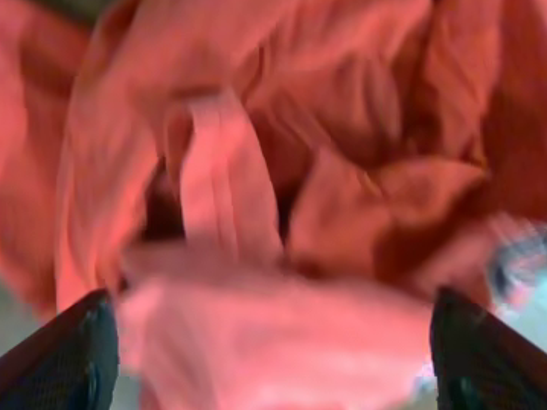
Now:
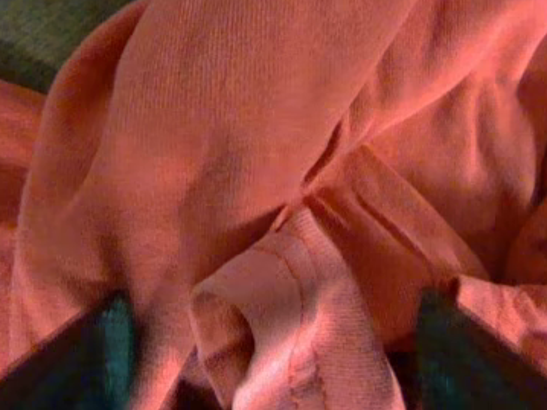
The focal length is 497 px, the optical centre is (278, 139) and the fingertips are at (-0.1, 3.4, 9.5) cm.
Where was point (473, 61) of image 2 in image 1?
[353, 40]
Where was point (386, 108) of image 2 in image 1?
[294, 56]
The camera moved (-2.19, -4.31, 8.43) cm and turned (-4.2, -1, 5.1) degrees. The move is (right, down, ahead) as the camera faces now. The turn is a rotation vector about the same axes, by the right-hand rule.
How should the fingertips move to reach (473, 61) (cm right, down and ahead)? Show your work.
In image 1: (353, 40)
Lens distortion: small
Without the rotation = (353, 40) rotated by (4.2, 1, -5.1) degrees = (352, -6)
Shift in x = 352 - 473 = -121 px
Pixels from centre = 352 - 278 = 74 px
Depth = (focal length * move right - pixels from centre * move ahead) / shift = (497 * (-2.19) - 74 * 8.43) / (-121) = (-1088.43 - 623.82) / (-121) = -1712.25 / (-121) = 14.2 cm
Right of the camera = (x - centre x) * depth / focal length = (473 - 278) * 14.2 / 497 = 5.6 cm
Down from the camera = (y - centre y) * depth / focal length = (61 - 139) * 14.2 / 497 = -2.2 cm
From the fingertips = (right, down, depth) - fingertips = (5.6, -2.2, 14.2) - (-0.1, 3.4, 9.5) = (5.7, -5.6, 4.7) cm
Between the fingers? no
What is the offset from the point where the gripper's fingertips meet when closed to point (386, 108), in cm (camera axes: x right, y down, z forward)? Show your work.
In image 1: (294, 56)
Lens distortion: small
Without the rotation = (294, 56) rotated by (4.2, 1, -5.1) degrees = (294, 16)
Shift in x = 294 - 386 = -92 px
Pixels from centre = 294 - 278 = 16 px
Depth = (focal length * move right - pixels from centre * move ahead) / shift = (497 * (-2.19) - 16 * 8.43) / (-92) = (-1088.43 - 134.88) / (-92) = -1223.31 / (-92) = 13.3 cm
Right of the camera = (x - centre x) * depth / focal length = (386 - 278) * 13.3 / 497 = 2.9 cm
Down from the camera = (y - centre y) * depth / focal length = (108 - 139) * 13.3 / 497 = -0.8 cm
From the fingertips = (right, down, depth) - fingertips = (2.9, -0.8, 13.3) - (-0.1, 3.4, 9.5) = (3.0, -4.2, 3.8) cm
Between the fingers? no
